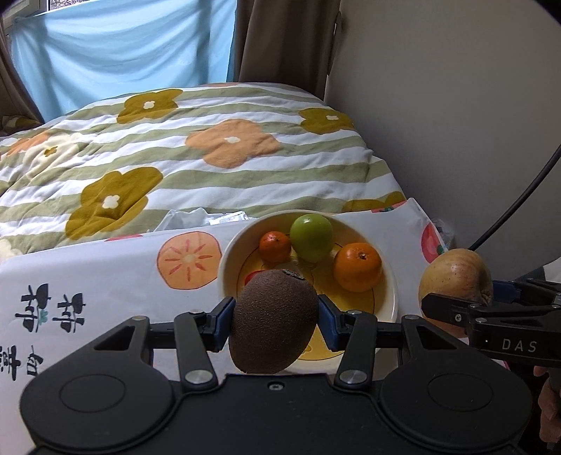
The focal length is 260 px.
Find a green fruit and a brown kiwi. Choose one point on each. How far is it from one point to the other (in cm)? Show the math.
Green fruit: pixel (310, 231), depth ~ 29.0 cm
Brown kiwi: pixel (275, 312), depth ~ 12.4 cm
Gap in the image plane ~ 6.0 cm
Depth gap = 29.0 - 12.4 = 16.6 cm
Distance = sqrt(gap in the image plane**2 + depth gap**2) = sqrt(6.0**2 + 16.6**2) = 17.7 cm
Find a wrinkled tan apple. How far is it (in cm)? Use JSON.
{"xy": [458, 274], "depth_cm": 15.2}
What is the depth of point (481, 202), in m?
0.610
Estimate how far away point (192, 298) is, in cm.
27.5
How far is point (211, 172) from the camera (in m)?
0.674
